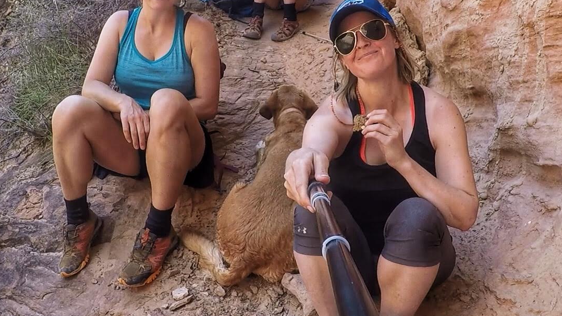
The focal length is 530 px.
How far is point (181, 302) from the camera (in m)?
2.635
